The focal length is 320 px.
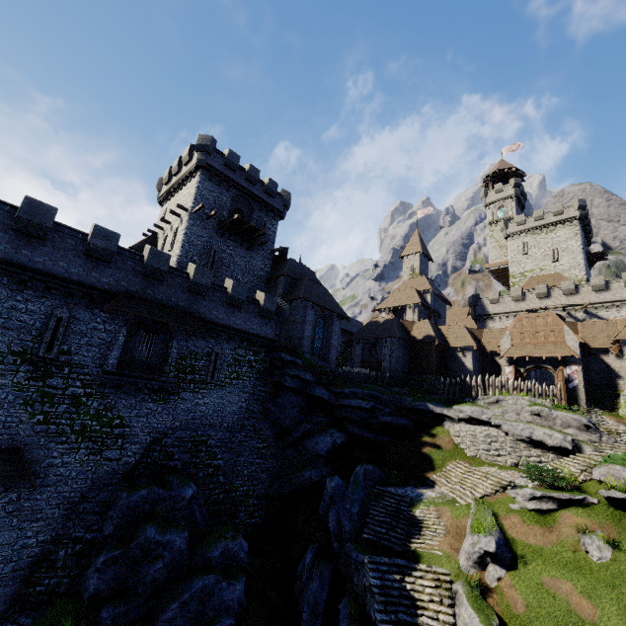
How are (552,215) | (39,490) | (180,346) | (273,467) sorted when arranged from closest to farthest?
(39,490), (180,346), (273,467), (552,215)

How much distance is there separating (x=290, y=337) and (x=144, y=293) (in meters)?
13.3

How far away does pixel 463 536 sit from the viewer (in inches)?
657

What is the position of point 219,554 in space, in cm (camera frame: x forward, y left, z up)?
(1708, 505, -1308)

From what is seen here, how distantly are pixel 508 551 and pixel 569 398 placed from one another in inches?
770

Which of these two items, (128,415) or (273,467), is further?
(273,467)

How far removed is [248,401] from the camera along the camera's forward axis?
24.4 meters

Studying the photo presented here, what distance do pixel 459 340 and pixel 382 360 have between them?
30.9 ft

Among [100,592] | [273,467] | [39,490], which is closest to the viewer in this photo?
[100,592]

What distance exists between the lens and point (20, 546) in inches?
583

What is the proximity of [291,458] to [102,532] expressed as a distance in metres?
12.7

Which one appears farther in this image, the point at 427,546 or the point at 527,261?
the point at 527,261

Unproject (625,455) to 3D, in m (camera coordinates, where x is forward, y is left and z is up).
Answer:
(16.02, -15.92, -7.28)

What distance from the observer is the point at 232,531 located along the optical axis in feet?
60.0

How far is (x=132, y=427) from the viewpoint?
18.7 metres

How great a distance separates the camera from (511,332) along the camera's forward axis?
32.8m

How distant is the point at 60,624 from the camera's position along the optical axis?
13120mm

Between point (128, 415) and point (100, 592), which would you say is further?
point (128, 415)

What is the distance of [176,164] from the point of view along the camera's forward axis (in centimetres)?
3323

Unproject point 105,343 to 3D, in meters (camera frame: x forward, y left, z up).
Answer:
(18.19, 11.94, -1.74)

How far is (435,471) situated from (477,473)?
307 centimetres

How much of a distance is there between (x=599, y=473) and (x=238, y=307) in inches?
930

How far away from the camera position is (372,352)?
40.9m
